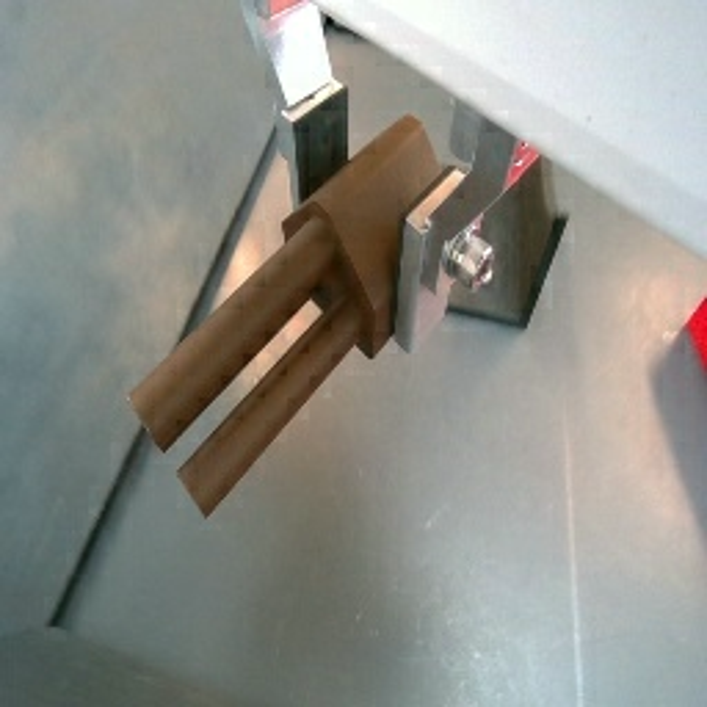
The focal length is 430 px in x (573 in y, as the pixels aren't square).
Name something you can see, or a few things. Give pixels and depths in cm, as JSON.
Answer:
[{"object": "fixture", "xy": [512, 263], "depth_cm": 31.6}]

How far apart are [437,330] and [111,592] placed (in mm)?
225

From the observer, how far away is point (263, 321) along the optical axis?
0.11 m

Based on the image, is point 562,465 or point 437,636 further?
point 562,465

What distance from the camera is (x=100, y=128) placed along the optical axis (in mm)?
277

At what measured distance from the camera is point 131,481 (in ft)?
0.81

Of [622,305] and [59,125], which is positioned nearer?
[59,125]

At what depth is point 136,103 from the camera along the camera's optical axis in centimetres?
29.9

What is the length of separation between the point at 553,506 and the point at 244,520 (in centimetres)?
17.3

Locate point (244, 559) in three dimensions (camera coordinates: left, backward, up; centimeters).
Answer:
(5.4, -22.8, -8.2)

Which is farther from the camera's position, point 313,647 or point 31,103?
point 31,103

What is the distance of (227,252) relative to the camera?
13.14 inches

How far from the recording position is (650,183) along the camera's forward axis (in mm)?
56

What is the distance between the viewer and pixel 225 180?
0.34 meters

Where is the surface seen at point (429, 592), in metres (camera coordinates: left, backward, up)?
(-0.043, -0.220, -0.092)

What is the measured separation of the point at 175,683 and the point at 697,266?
0.40 meters

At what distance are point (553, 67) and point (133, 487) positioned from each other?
256 millimetres

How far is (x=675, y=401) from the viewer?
0.886 feet
